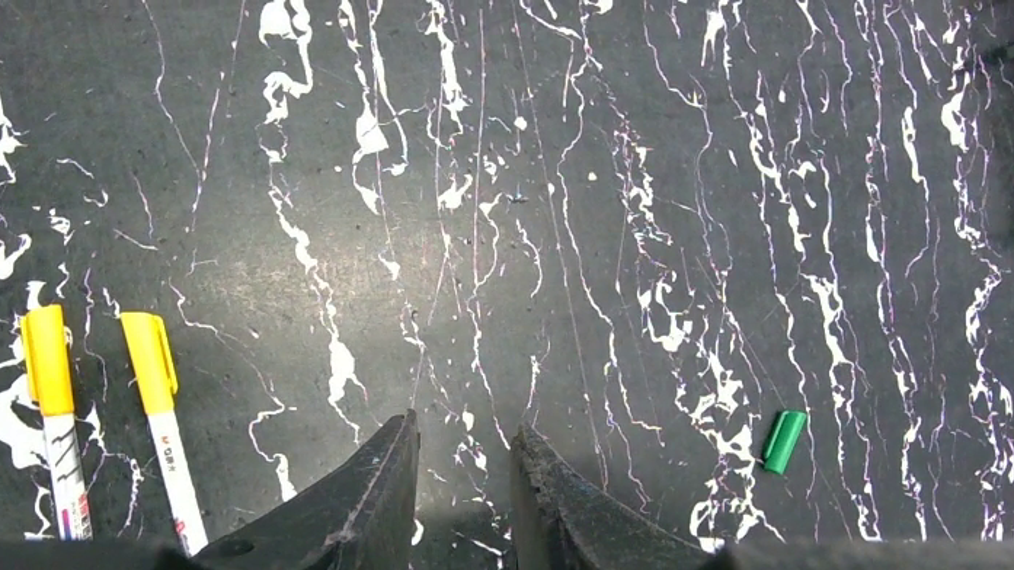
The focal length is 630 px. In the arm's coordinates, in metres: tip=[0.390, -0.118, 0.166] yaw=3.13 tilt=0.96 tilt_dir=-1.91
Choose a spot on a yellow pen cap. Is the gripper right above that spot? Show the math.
Yellow pen cap: at (143, 326)
Spot straight below the gripper: (330, 399)
Gap right in the image ≈ -0.076 m
Gap up in the image ≈ 0.031 m
Image right, in the arm's axes = (cos(yaw), sin(yaw)) = (cos(3.13), sin(3.13)) = (-1.000, 0.012)
Image up, in the arm's axes = (-sin(yaw), cos(yaw)) = (-0.012, -1.000)
Move = gap right * image right + gap up * image up = -0.076 * (-1.000, 0.012) + 0.031 * (-0.012, -1.000) = (0.076, -0.032) m
Goal = tip + move = (0.390, -0.118) + (0.076, -0.032) = (0.466, -0.150) m
Distance to move = sqrt(0.076^2 + (-0.032)^2) = 0.082 m
Lined up (within 0.02 m)? 0.082 >= 0.02, so no
